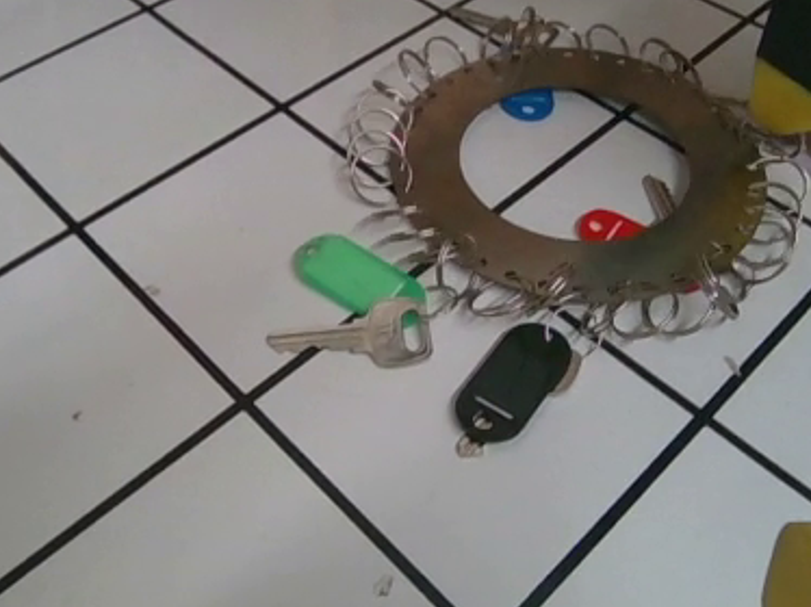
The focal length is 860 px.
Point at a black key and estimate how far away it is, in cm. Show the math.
Pixel: (528, 363)
Edges: (484, 361), (537, 406)
Size in the image = sqrt((537 - 484)^2 + (406 - 361)^2) = 70 px
Real size ≈ 2.1 cm
Distance = focal length * real size / size in the image = 860 * 2.1 / 70 = 25.8 cm
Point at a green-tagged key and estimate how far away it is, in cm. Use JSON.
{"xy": [350, 276], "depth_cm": 29.4}
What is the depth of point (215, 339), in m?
0.283
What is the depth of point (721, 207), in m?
0.313
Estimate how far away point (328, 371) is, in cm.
27.4
